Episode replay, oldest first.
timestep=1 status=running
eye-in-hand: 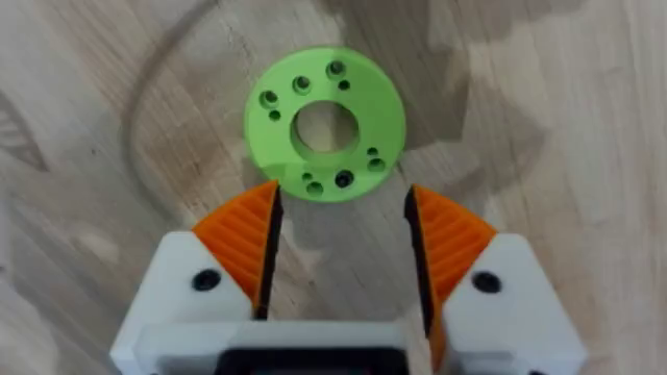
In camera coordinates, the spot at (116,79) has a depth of 0.214 m.
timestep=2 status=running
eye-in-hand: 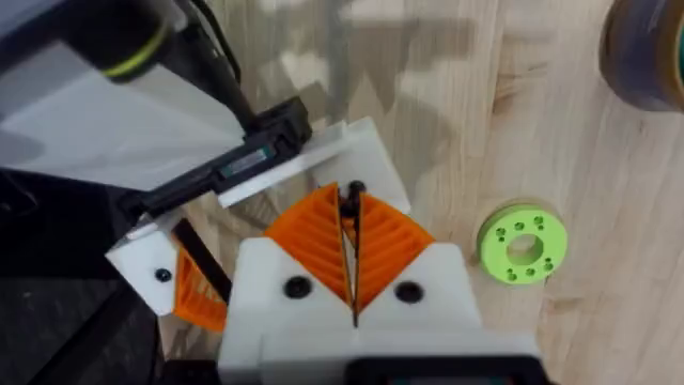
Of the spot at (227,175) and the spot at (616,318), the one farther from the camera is the spot at (616,318).
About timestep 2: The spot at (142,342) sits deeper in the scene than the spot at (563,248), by 1.118 m.
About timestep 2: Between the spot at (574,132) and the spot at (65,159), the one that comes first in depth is the spot at (65,159).
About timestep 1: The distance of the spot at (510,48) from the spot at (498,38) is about 0.009 m.
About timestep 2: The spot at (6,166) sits 0.125 m from the camera.
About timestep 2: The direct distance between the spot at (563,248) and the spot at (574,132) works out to 0.119 m.
